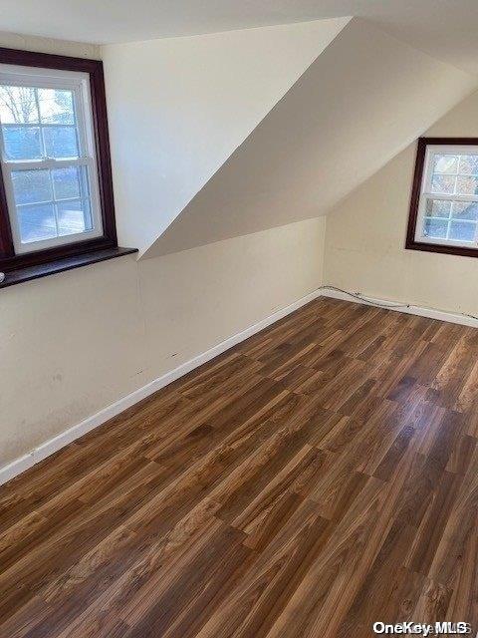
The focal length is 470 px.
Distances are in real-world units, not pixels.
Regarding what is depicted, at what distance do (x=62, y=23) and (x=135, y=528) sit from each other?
224 centimetres

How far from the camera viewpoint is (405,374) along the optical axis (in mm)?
3607

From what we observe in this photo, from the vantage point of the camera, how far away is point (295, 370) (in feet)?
12.0

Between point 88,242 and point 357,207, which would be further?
point 357,207

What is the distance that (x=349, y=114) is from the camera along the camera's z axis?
2768mm

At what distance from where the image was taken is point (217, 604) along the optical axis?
1.83 metres

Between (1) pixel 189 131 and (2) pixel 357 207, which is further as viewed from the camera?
(2) pixel 357 207

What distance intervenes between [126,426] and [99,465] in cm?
38

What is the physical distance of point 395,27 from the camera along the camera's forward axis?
206cm

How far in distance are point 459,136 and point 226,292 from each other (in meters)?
2.45

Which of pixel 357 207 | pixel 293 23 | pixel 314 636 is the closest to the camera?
pixel 314 636

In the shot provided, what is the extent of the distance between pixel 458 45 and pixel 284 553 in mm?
2639

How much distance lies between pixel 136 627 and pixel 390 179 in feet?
13.7

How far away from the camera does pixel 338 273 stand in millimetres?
5191

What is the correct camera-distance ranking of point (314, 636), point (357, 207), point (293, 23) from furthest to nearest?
1. point (357, 207)
2. point (293, 23)
3. point (314, 636)

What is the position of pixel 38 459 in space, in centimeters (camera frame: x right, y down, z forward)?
(-110, 77, 260)

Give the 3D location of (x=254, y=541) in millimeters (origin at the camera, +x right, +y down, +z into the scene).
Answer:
(69, 991, 2105)

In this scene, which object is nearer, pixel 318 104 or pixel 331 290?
pixel 318 104

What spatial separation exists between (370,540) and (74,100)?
2.69 meters

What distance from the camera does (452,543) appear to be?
2.10 metres

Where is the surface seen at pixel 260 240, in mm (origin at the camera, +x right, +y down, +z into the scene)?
(185, -675, 4082)

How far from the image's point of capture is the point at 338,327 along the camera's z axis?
449 cm

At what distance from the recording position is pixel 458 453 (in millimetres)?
2713
